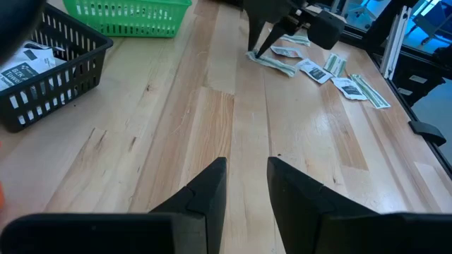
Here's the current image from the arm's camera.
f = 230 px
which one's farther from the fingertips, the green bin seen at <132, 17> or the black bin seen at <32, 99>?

green bin

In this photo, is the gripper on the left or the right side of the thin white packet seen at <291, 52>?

left

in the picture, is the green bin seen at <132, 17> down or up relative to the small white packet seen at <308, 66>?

up

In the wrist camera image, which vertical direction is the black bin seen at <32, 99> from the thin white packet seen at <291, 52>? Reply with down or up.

down

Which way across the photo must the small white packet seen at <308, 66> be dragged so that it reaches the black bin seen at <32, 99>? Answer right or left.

left

